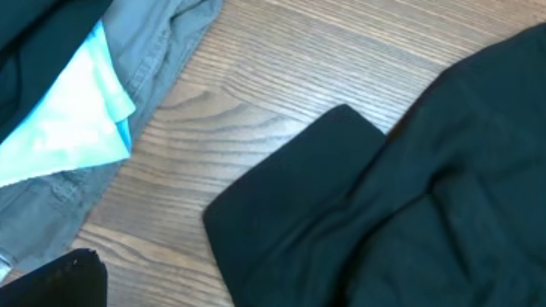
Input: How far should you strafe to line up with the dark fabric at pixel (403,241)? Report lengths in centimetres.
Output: 5.0 cm right
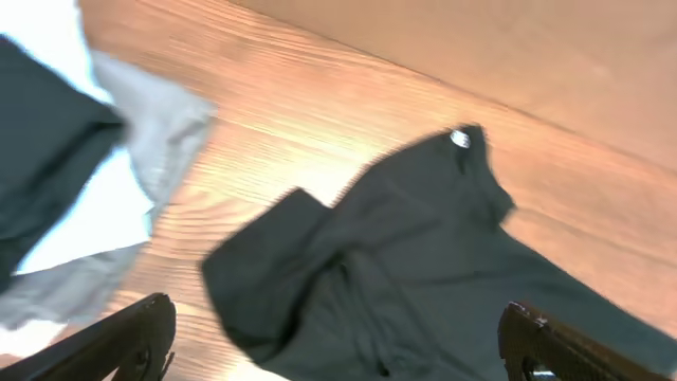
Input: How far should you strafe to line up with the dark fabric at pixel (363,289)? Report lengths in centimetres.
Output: 2.7 cm right
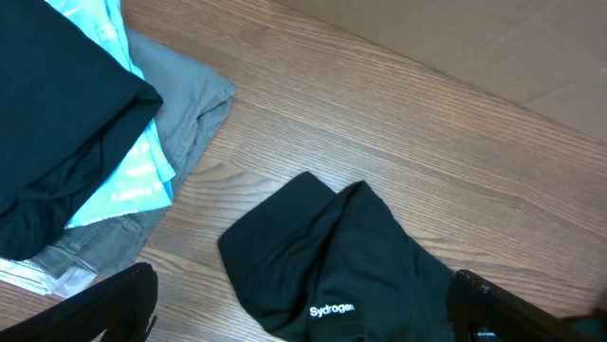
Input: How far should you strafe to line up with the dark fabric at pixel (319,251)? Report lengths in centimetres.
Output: 1.8 cm right
